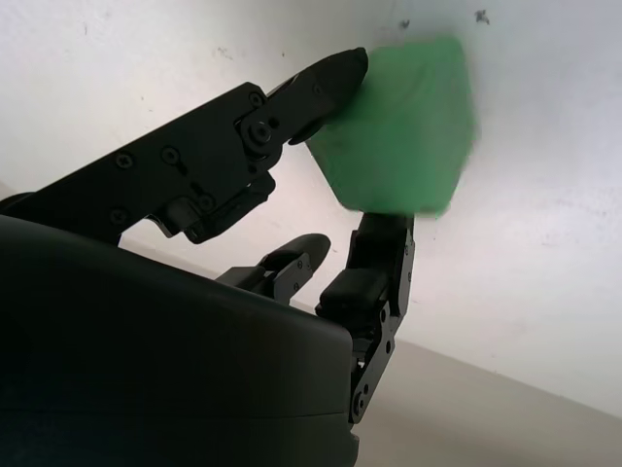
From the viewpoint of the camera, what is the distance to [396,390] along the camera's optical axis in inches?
23.73

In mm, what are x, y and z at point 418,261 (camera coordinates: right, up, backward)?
(88, -24, -340)

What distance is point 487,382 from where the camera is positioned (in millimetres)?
580

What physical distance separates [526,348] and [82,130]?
536mm

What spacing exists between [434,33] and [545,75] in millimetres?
50

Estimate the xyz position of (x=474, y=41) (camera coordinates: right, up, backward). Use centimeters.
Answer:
(6.5, 8.0, -15.7)

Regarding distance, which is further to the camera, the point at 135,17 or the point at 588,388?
the point at 588,388

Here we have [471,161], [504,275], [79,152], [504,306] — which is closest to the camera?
[471,161]

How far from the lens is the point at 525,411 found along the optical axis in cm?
60.1

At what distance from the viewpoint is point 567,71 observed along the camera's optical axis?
15.5 cm

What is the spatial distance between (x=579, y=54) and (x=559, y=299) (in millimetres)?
236

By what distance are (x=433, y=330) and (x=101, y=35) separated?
45.0 centimetres

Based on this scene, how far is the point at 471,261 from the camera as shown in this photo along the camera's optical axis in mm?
311

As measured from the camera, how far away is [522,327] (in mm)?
394

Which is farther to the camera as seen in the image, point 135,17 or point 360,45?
point 135,17

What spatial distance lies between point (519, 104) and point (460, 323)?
12.29 inches

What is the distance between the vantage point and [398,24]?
164 millimetres

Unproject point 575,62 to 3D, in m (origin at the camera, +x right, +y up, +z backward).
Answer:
(0.102, 0.069, -0.151)

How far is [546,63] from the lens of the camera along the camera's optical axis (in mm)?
155

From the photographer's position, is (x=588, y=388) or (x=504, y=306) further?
(x=588, y=388)

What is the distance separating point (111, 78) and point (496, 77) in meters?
0.265

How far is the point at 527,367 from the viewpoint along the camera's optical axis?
19.81 inches

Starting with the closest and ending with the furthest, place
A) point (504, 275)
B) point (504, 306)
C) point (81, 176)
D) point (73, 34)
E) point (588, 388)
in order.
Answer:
point (81, 176) < point (73, 34) < point (504, 275) < point (504, 306) < point (588, 388)
